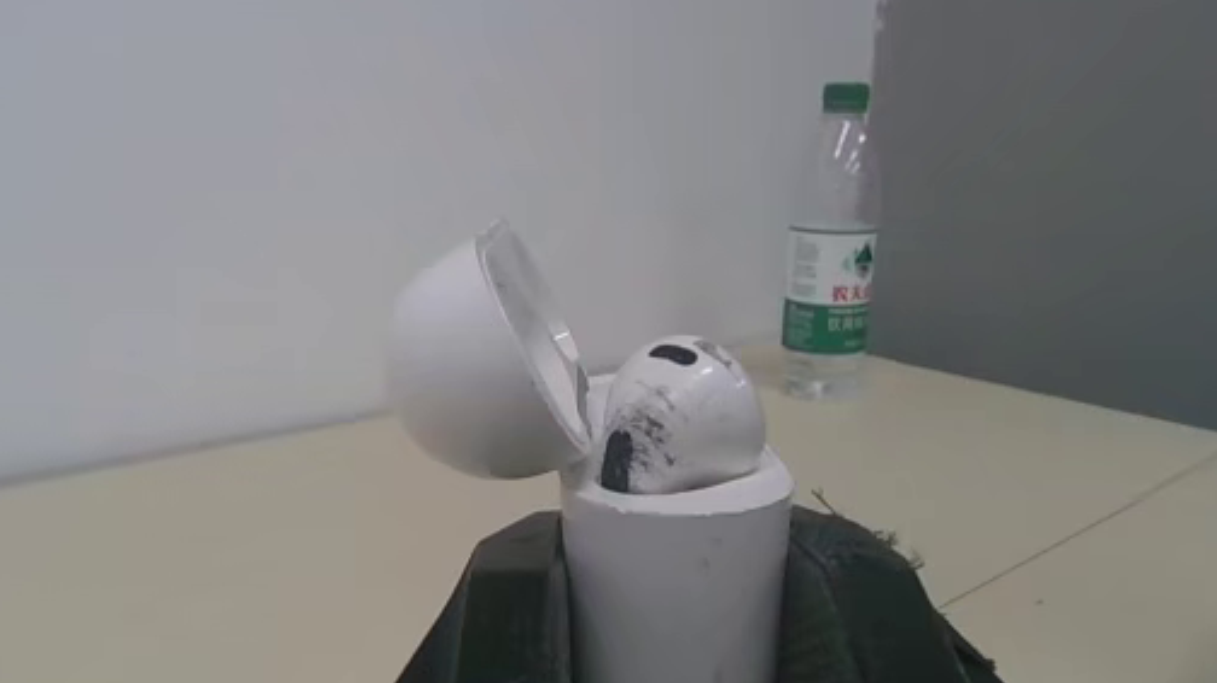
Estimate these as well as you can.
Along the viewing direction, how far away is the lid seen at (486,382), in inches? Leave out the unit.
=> 2.9
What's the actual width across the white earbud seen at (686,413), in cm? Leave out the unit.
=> 1.3
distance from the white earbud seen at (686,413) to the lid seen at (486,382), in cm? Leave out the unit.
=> 1.7
